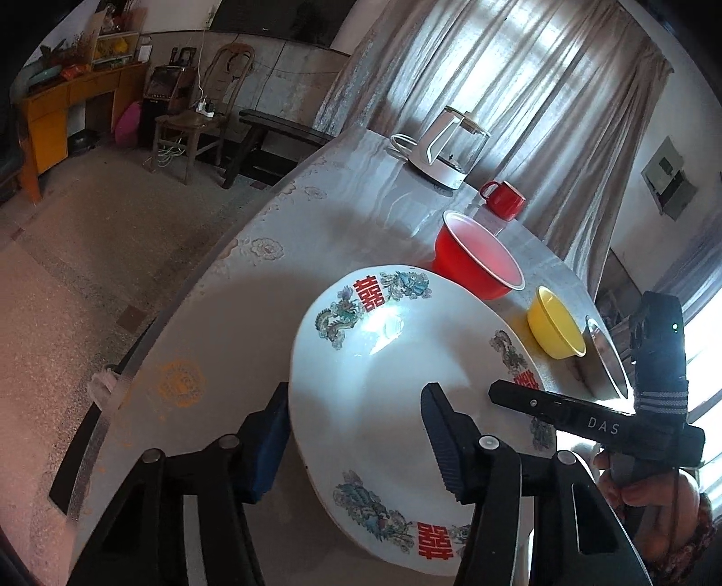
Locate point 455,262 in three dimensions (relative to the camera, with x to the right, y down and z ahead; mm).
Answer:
(92, -50, 248)

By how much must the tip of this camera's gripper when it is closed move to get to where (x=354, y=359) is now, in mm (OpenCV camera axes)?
(-2, -9, 25)

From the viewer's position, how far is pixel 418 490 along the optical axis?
12.9cm

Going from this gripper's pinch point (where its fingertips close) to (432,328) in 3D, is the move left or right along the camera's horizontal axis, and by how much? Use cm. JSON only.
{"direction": "right", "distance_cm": 5.5}

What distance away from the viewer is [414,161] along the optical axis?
512mm

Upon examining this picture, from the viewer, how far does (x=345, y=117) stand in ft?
4.763

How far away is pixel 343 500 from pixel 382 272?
0.140 meters

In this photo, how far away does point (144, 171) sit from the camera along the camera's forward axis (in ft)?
4.249

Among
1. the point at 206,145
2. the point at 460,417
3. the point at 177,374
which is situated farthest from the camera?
the point at 206,145

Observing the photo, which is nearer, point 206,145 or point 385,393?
point 385,393

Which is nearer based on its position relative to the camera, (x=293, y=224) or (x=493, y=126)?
(x=293, y=224)

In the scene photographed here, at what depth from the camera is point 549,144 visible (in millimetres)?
1218

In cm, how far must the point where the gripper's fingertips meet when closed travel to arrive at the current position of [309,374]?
2.6

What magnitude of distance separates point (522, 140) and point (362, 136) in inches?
56.79

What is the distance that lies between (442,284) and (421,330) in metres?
0.042

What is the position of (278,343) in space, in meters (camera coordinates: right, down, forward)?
(-0.048, 0.017, 0.161)

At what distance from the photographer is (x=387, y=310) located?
0.599ft

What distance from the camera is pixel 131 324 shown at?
2.633 feet

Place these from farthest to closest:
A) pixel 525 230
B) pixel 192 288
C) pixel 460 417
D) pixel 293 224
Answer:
pixel 525 230, pixel 293 224, pixel 192 288, pixel 460 417

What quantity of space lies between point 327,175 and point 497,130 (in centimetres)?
165.7

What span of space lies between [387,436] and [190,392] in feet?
0.361

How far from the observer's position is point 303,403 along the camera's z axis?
10.7 cm

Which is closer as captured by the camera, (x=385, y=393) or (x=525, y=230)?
(x=385, y=393)

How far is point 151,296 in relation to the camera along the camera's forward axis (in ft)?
2.990

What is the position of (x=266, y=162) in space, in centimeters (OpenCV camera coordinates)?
(-64.7, -106.6, 165.3)

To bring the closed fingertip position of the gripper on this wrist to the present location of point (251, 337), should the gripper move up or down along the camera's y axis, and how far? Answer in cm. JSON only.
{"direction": "up", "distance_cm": 2.1}

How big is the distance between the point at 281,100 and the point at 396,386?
6.753ft
